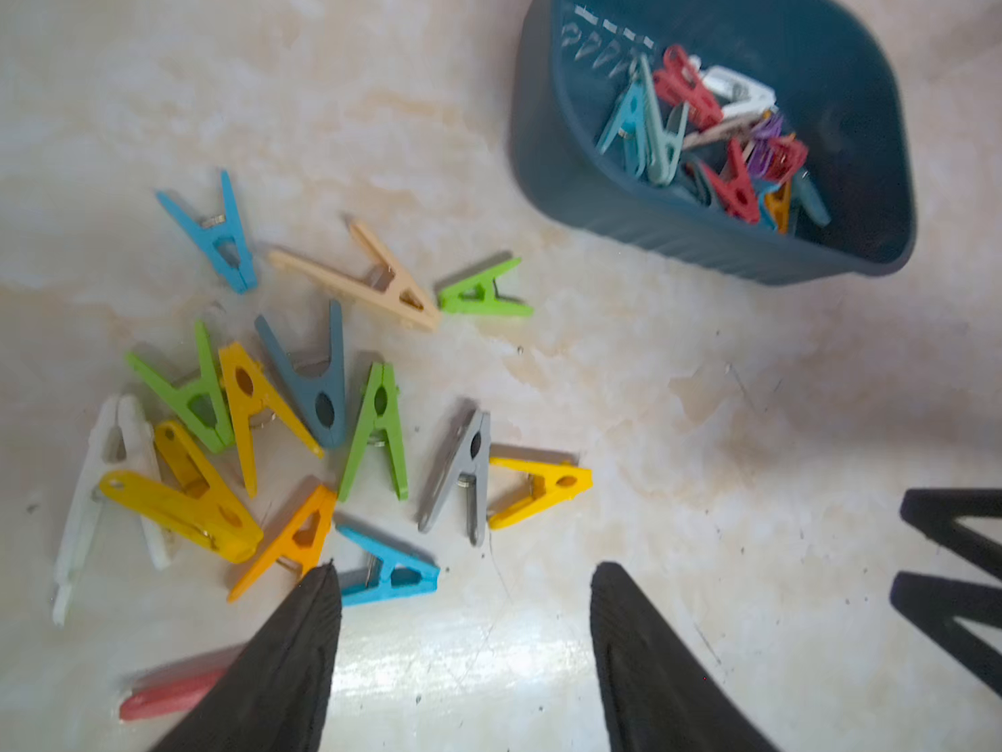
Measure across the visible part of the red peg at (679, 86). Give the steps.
Physical span ~ 5.1 cm
Edge pixels: (663, 60), (707, 128)
Apparent span = sqrt((707 - 663)**2 + (128 - 60)**2) = 81 px
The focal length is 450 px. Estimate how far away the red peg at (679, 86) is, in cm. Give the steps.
Distance = focal length * physical span / apparent span = 450 * 5.1 / 81 = 28.3 cm
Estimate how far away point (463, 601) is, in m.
0.204
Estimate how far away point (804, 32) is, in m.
0.288
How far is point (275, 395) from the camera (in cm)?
18.1
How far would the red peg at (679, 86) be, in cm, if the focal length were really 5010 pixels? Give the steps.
Distance = focal length * physical span / apparent span = 5010 * 5.1 / 81 = 315.4 cm
